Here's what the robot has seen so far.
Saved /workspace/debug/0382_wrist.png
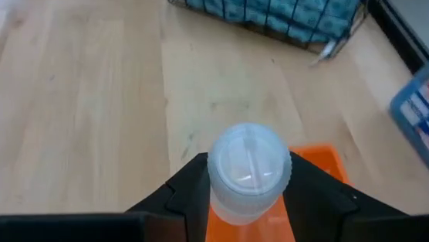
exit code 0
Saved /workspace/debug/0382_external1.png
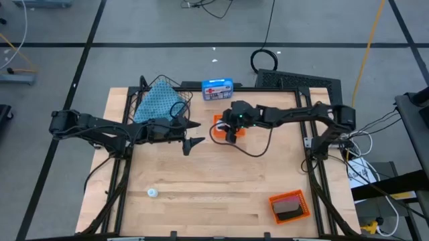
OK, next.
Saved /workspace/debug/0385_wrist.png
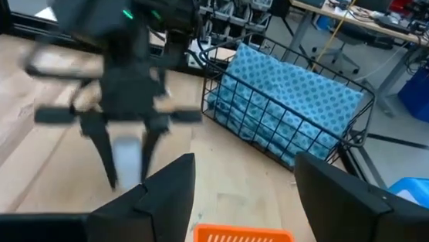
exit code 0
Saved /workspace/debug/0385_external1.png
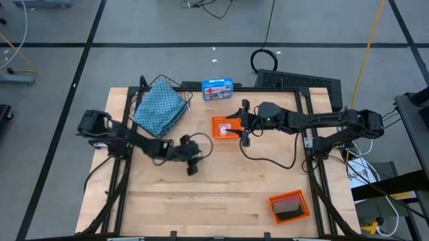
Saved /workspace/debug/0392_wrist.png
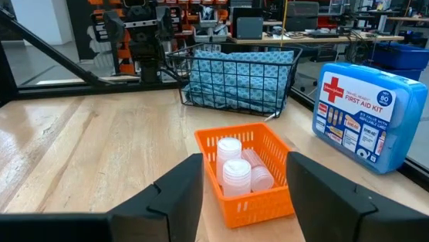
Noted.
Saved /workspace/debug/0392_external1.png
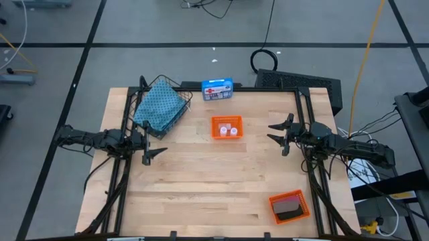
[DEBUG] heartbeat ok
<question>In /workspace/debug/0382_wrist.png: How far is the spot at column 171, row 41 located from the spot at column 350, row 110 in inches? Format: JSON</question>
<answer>{"estimate_in": 8.9}</answer>
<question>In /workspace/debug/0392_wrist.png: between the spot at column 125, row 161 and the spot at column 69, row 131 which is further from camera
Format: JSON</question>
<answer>{"estimate": "spot at column 69, row 131"}</answer>
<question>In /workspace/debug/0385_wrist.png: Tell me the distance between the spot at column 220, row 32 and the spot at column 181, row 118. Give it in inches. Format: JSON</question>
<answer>{"estimate_in": 82.7}</answer>
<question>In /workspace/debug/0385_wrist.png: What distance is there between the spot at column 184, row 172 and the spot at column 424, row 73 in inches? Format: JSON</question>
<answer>{"estimate_in": 137.7}</answer>
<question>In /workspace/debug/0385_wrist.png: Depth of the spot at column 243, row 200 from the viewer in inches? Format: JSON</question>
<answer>{"estimate_in": 14.3}</answer>
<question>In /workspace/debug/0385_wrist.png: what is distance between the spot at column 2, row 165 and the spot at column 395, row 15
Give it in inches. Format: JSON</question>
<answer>{"estimate_in": 129.3}</answer>
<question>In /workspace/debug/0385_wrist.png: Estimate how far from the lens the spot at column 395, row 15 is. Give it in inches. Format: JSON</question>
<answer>{"estimate_in": 99.3}</answer>
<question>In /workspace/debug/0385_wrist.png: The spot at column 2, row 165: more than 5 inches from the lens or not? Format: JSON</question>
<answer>{"estimate": true}</answer>
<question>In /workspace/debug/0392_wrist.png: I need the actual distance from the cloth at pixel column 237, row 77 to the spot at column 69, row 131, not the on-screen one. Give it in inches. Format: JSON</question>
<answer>{"estimate_in": 14.0}</answer>
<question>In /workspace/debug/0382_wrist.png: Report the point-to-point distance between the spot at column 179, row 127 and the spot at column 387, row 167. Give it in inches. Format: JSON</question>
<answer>{"estimate_in": 8.2}</answer>
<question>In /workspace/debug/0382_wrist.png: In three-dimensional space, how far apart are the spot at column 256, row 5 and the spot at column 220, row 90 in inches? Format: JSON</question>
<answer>{"estimate_in": 4.4}</answer>
